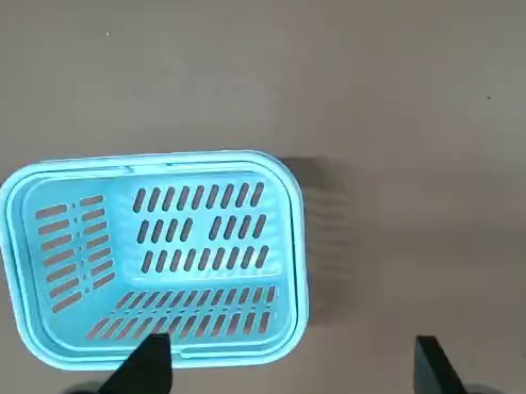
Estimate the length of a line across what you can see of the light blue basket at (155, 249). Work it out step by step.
True span: about 32.7 cm
Edge pixels: (4, 267), (308, 255)
Span in pixels = sqrt((308 - 4)^2 + (267 - 255)^2) = 304 px
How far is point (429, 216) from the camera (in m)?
0.606
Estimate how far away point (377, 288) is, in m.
0.626
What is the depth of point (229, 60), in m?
0.571
